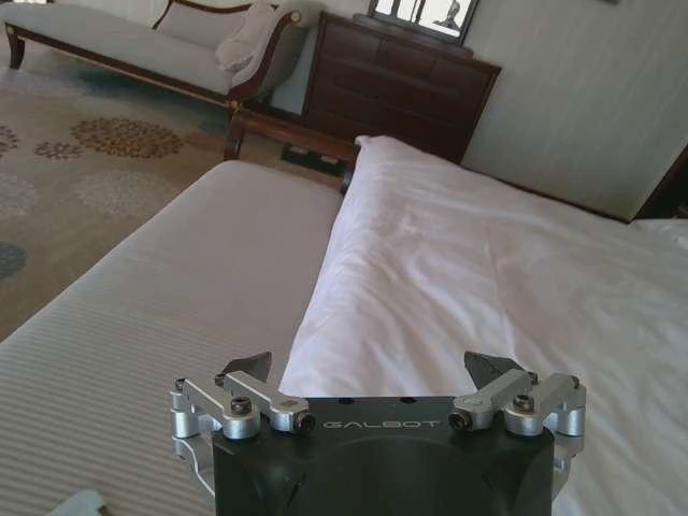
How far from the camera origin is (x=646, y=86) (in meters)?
2.897

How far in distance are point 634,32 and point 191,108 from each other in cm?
302.4

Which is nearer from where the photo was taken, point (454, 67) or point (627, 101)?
point (454, 67)

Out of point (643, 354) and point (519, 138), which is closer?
point (643, 354)

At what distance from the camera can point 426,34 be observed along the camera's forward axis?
114.31 inches

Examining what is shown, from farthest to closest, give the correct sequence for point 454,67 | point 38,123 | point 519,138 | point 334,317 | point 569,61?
point 519,138 > point 569,61 > point 454,67 > point 38,123 > point 334,317

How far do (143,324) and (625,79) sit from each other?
11.235 feet

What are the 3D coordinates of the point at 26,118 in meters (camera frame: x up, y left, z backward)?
(0.773, 1.698, -2.237)

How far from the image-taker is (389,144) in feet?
4.766

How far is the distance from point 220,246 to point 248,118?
2.146 feet

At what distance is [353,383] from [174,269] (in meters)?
0.528

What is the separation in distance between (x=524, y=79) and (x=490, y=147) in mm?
518

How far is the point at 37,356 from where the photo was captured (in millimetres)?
652

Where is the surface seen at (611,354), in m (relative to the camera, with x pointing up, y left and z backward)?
(-0.165, -0.484, -0.766)

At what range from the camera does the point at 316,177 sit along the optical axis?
2.628 m

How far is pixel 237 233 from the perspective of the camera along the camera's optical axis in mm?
1081

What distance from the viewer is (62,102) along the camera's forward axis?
252.4 centimetres

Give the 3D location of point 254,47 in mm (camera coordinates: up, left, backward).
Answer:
(1338, 565, -2607)

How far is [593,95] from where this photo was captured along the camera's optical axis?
2970 mm

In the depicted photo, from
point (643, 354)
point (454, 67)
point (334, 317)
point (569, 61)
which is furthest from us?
point (569, 61)

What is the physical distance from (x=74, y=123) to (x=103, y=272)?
199.4 centimetres

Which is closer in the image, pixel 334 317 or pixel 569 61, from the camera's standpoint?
pixel 334 317

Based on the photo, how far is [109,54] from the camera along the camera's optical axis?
2612 mm
